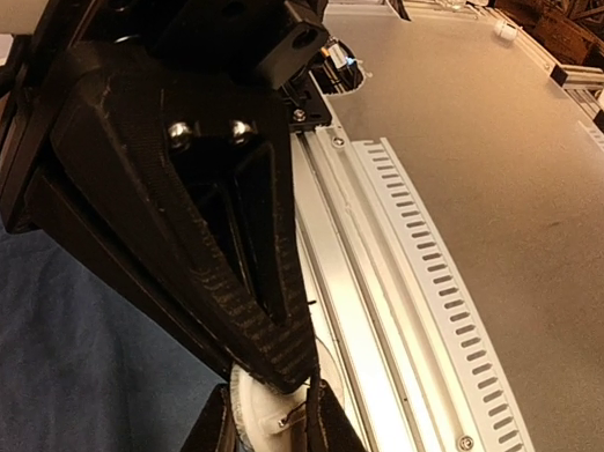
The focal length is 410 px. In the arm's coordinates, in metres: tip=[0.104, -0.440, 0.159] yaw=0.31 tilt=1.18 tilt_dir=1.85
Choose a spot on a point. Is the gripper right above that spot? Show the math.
Point: at (262, 412)
Going straight down, the gripper lands at: (270, 397)
Error right in the image: about -0.002 m
Error up in the image: about -0.007 m
Image right, in the arm's axes = (cos(yaw), sin(yaw)) = (cos(0.31), sin(0.31)) = (0.952, 0.305)
Image up, in the arm's axes = (-sin(yaw), cos(yaw)) = (-0.305, 0.952)
Move = error right * image right + error up * image up = -0.002 * (0.952, 0.305) + (-0.007) * (-0.305, 0.952) = (0.000, -0.007) m
Target = tip + move = (0.104, -0.440) + (0.000, -0.007) = (0.104, -0.447) m
Length of the move = sqrt(0.000^2 + (-0.007)^2) = 0.007 m
Lined up (within 0.02 m)? 0.007 < 0.02, so yes
